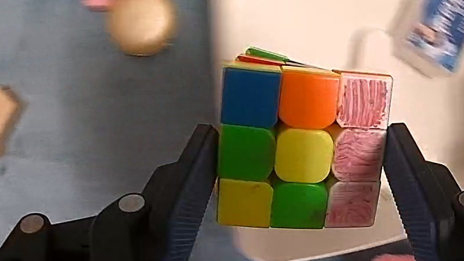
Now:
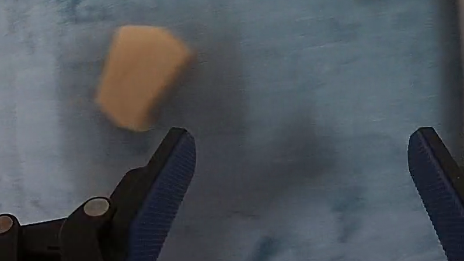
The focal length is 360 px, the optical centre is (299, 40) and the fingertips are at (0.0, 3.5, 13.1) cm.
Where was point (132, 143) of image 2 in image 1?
out of view
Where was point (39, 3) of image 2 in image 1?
out of view
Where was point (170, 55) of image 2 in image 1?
[4, 107]
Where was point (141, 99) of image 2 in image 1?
out of view
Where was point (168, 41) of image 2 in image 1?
[4, 97]
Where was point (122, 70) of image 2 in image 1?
out of view
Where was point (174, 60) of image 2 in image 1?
[7, 111]
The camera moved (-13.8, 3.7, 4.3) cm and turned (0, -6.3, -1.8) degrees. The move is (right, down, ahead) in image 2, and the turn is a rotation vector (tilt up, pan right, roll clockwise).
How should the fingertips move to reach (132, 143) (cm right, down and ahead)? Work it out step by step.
In image 1: out of view, so can't triangulate
Estimated depth ≈ 20.2 cm
Right of the camera ≈ -10.5 cm
Down from the camera ≈ 6.5 cm
Offset = (right, down, depth) - fingertips = (-10.5, 6.5, 20.2) - (0.0, 3.5, 13.1) = (-10.5, 3.0, 7.1) cm
Would closing now pinch that exact spot? no
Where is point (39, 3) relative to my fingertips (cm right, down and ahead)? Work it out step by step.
In image 1: out of view, so can't triangulate
Estimated depth ≈ 20.3 cm
Right of the camera ≈ -18.1 cm
Down from the camera ≈ -2.5 cm
Offset = (right, down, depth) - fingertips = (-18.1, -2.5, 20.3) - (0.0, 3.5, 13.1) = (-18.1, -6.0, 7.2) cm
Would closing now pinch that exact spot? no
